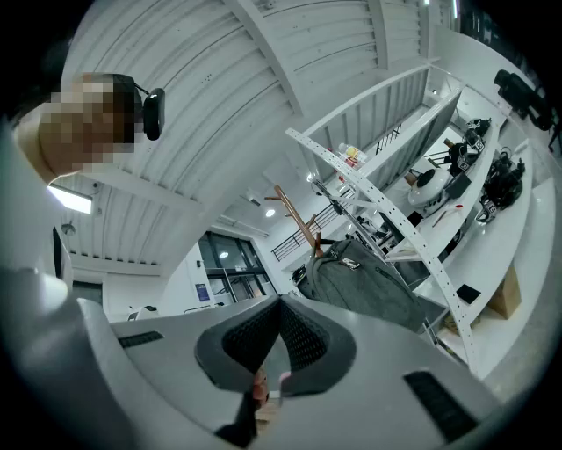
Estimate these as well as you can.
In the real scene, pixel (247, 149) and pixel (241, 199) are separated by three hundred sixty centimetres, point to point.
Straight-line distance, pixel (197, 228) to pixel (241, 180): one hundred two centimetres.
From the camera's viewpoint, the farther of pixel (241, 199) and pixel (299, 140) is pixel (241, 199).
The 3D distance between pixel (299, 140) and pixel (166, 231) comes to two hundred twenty-five centimetres.
